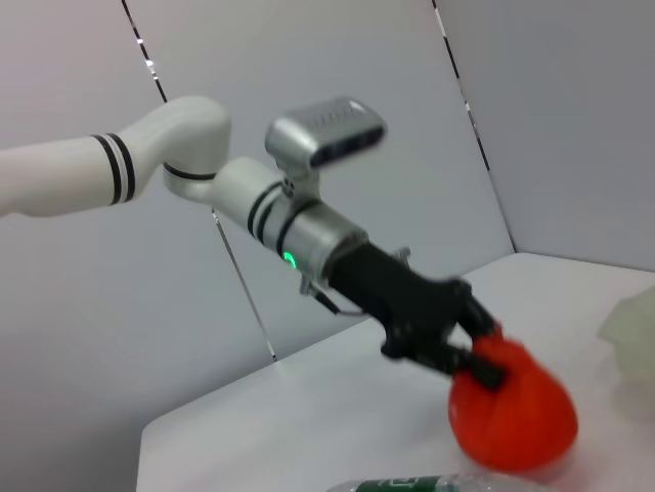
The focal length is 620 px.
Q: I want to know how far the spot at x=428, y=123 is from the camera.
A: around 92.3 cm
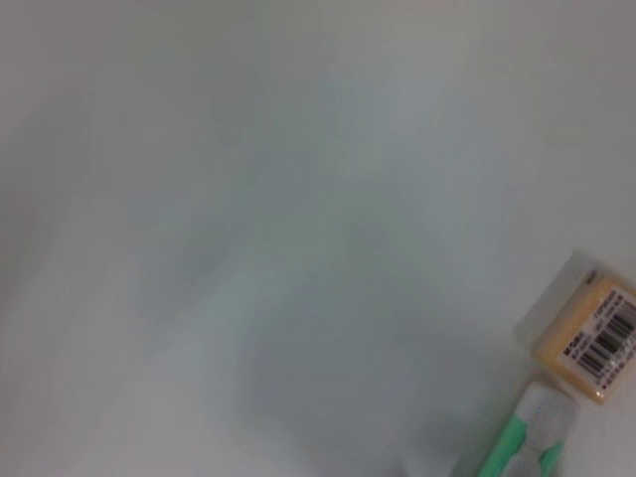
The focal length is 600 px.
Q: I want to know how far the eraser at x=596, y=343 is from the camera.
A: around 17.0 cm
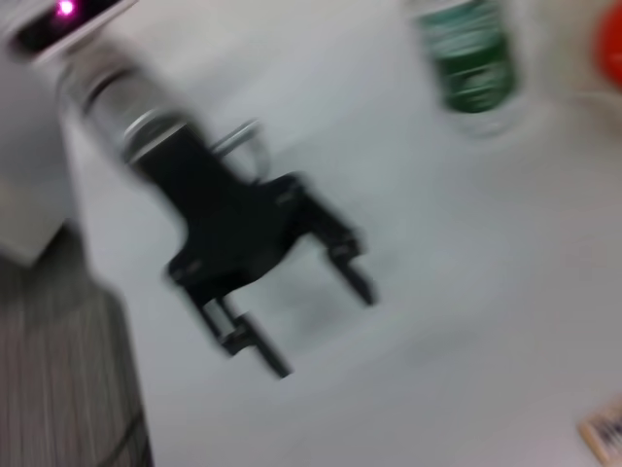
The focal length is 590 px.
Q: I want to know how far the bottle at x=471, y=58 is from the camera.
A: around 37.6 cm
